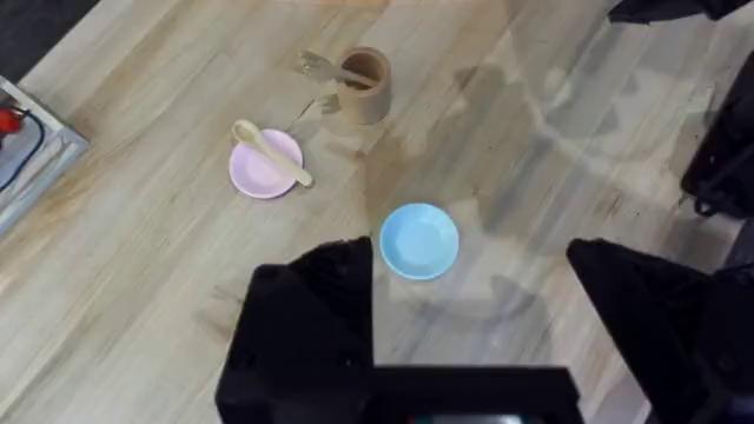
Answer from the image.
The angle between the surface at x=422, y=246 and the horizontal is 1°.
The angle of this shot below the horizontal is 73°.
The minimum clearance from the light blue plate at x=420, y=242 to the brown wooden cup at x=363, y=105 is 99 millimeters.
